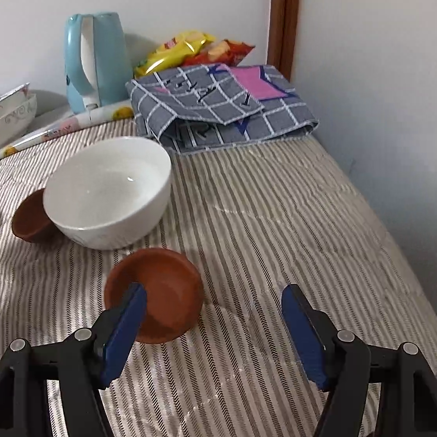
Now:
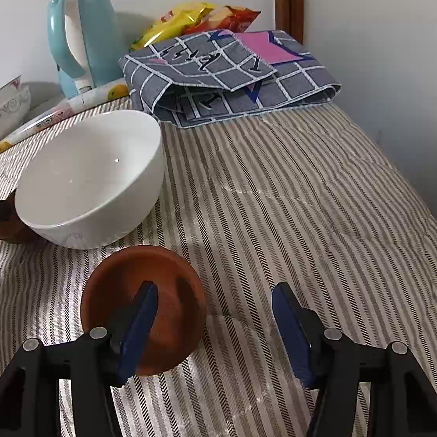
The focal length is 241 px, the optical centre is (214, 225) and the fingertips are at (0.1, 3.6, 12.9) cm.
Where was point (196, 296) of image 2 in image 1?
[194, 287]
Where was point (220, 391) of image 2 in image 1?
[211, 362]
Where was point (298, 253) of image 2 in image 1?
[272, 261]
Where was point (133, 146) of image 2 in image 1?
[146, 169]
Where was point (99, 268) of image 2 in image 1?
[120, 264]
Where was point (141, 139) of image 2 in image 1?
[153, 165]
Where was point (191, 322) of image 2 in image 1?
[189, 307]
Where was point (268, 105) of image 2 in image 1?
[254, 137]
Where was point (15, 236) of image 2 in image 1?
[35, 234]
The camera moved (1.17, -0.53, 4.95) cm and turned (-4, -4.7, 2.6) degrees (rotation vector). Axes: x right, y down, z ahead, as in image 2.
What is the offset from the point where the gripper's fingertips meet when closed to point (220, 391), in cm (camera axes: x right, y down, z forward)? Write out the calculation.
Same point in image 1: (211, 362)
Lens distortion: too large to triangulate
Estimated depth ≈ 11.4 cm
Right of the camera ≈ 0.3 cm
Down from the camera ≈ 9.5 cm
Offset = (right, down, depth) - fingertips = (0.3, 9.5, 11.4) - (0.1, 3.6, 12.9) = (0.2, 5.9, -1.5) cm
If I closed now, would that point be between the fingertips? no
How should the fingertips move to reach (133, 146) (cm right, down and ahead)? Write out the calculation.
Same point in image 1: (146, 169)
Lens distortion: too large to triangulate
Estimated depth ≈ 17.6 cm
Right of the camera ≈ -6.5 cm
Down from the camera ≈ -6.3 cm
Offset = (right, down, depth) - fingertips = (-6.5, -6.3, 17.6) - (0.1, 3.6, 12.9) = (-6.6, -9.9, 4.7) cm
If I closed now, would that point be between the fingertips? no
